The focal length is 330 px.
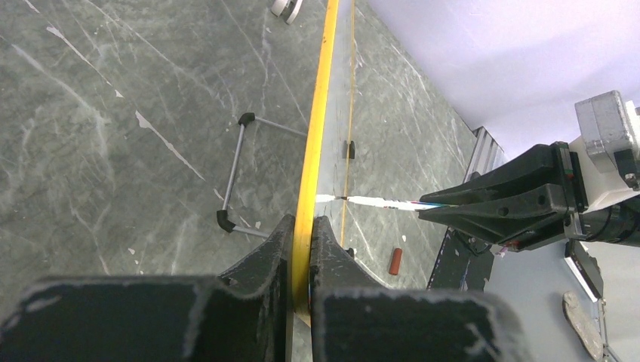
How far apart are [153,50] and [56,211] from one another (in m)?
0.208

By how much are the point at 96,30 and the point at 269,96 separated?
0.203m

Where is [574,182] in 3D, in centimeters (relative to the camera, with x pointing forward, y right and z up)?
(24.7, 19.7, 0.0)

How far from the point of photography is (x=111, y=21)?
35.6 cm

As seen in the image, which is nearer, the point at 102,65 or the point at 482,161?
the point at 102,65

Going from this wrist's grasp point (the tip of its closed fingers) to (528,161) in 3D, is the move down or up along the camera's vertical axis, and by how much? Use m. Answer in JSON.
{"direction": "up", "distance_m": 0.035}

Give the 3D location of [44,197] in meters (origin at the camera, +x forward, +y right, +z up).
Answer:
(0.265, -0.226, -0.011)

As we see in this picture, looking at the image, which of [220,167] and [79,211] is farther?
[220,167]

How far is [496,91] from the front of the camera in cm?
76.4

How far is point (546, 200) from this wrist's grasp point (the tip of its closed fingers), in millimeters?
198

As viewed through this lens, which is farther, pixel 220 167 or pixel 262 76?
pixel 262 76

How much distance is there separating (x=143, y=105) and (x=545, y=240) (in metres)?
0.404

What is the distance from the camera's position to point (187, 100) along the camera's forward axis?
37.3 cm

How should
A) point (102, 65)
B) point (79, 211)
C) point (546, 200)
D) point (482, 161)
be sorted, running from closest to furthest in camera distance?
1. point (546, 200)
2. point (79, 211)
3. point (102, 65)
4. point (482, 161)

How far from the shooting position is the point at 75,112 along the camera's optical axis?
11.81 inches

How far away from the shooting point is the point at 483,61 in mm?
739

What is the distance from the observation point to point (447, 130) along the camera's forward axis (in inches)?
28.13

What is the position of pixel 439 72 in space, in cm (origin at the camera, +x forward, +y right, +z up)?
(80.4, 29.9, 27.4)

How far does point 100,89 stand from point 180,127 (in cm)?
8.1

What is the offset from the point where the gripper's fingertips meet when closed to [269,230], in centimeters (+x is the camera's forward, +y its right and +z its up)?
(22.1, -5.1, -3.6)

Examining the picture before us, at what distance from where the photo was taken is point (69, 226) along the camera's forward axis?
0.267 metres

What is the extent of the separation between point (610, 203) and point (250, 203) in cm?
31.6

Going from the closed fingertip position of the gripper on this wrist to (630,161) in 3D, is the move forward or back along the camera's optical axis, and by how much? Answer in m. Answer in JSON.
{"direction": "forward", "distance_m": 0.043}

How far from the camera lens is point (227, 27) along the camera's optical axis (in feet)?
1.484

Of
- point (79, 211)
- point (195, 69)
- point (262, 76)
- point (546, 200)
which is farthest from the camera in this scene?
point (262, 76)

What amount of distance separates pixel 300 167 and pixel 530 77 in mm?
605

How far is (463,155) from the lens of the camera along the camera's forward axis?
0.714 metres
